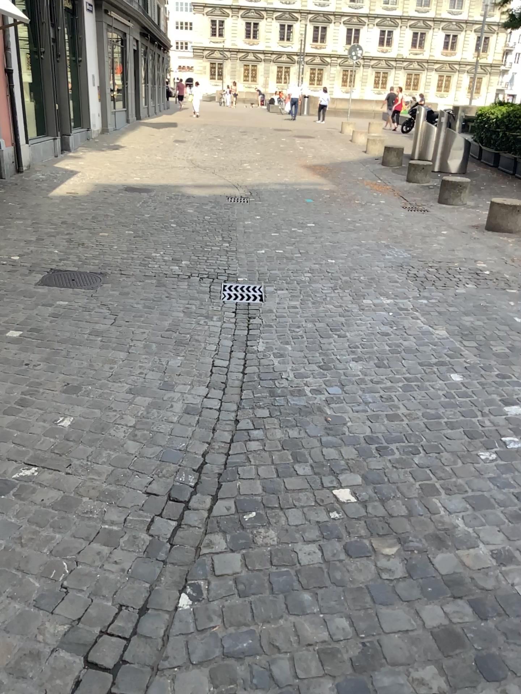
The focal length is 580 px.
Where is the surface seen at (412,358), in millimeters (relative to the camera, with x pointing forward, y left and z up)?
(3781, -1003, -121)

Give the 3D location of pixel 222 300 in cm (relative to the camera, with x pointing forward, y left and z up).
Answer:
(474, 30, 32)

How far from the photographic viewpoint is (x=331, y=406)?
319cm

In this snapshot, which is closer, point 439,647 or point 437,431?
point 439,647

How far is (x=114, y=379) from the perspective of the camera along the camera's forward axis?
3.32m

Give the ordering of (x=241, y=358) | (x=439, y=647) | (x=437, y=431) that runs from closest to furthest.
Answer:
(x=439, y=647) → (x=437, y=431) → (x=241, y=358)

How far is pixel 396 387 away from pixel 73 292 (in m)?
2.71

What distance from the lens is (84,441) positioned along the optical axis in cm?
272

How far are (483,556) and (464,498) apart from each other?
0.33m

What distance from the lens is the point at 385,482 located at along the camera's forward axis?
8.33 feet

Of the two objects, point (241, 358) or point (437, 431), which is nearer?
point (437, 431)

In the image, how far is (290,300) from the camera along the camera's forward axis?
4789 millimetres

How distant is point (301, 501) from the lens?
2.42 metres

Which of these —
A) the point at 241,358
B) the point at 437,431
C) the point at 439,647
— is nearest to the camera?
the point at 439,647

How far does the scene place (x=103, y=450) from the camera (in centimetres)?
268

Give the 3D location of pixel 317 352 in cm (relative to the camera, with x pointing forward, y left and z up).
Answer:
(386, -39, -9)

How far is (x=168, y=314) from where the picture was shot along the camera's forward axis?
4.36m

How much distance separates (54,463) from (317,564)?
1240 millimetres

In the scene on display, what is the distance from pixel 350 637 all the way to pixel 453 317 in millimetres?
3183

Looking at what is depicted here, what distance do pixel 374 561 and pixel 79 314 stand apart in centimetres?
291

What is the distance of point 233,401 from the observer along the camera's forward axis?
3230 mm

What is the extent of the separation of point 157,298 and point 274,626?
3235 millimetres
